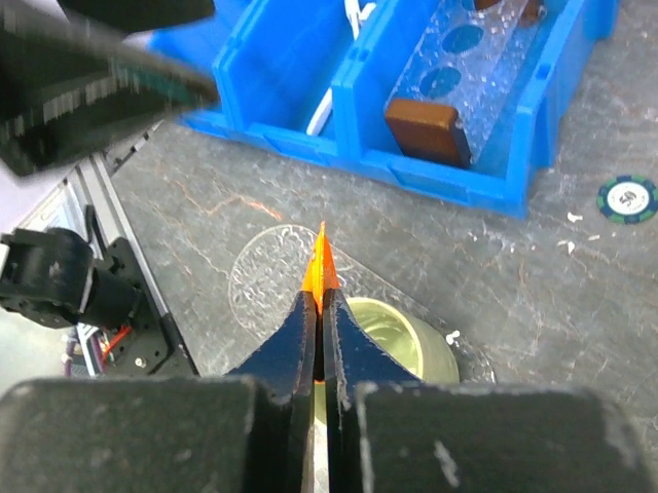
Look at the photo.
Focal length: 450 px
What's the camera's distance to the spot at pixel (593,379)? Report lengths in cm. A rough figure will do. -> 30cm
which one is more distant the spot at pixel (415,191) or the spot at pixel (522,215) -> The spot at pixel (415,191)
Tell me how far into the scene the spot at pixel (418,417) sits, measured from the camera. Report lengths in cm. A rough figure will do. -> 3cm
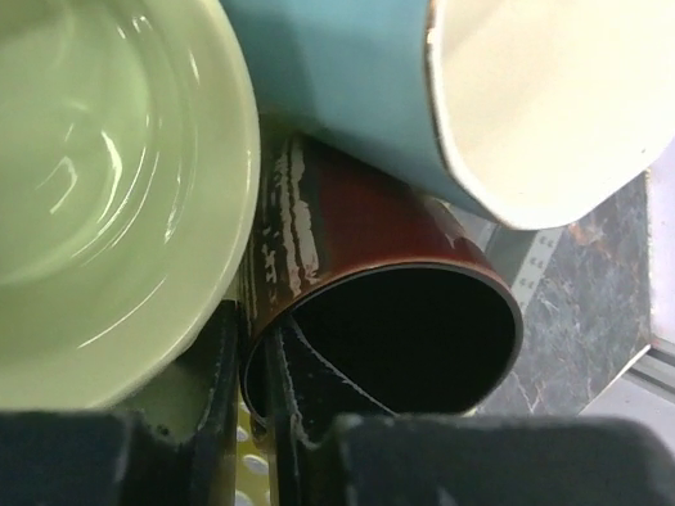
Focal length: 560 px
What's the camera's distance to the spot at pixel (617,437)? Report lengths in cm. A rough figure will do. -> 4cm
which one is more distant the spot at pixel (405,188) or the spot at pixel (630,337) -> The spot at pixel (630,337)
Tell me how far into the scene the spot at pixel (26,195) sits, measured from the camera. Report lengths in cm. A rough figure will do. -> 14cm
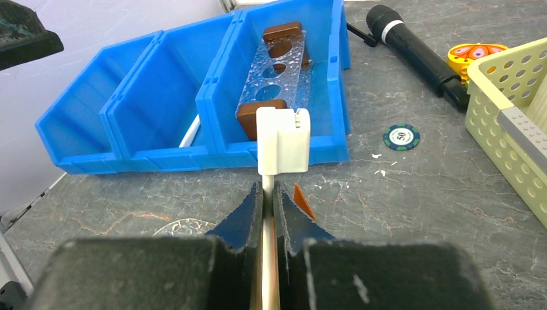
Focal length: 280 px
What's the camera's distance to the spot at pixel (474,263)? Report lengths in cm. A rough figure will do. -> 24cm
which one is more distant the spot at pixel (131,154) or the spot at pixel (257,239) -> The spot at pixel (131,154)
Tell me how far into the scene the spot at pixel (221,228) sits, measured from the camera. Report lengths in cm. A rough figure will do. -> 9cm
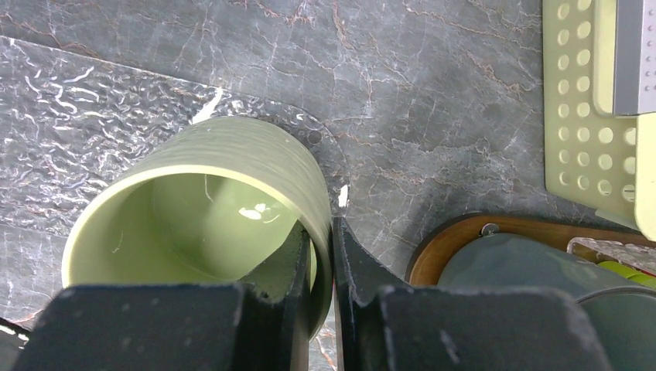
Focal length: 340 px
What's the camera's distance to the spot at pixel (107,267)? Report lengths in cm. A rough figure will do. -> 13cm
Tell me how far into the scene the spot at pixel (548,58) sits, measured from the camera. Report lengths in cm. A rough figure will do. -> 22cm
